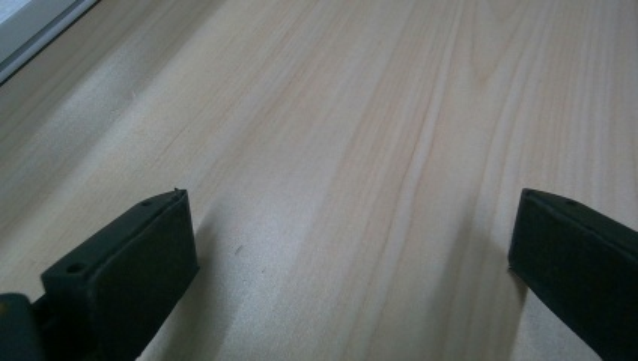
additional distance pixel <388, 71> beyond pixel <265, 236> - 31 mm.
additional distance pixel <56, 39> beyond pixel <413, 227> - 36 mm.
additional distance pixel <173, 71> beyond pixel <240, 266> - 34 mm.
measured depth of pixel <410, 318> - 90 mm.
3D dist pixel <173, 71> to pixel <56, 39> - 56 mm.
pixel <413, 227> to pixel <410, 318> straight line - 26 mm.
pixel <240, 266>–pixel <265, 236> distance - 11 mm.
